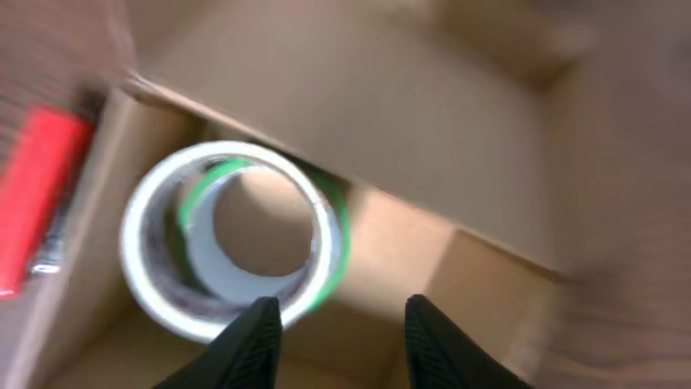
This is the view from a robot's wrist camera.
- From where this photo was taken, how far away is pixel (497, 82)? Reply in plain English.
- Roughly 0.210 metres.
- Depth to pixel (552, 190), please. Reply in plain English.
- It's about 0.171 metres away.
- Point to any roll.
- (146, 249)
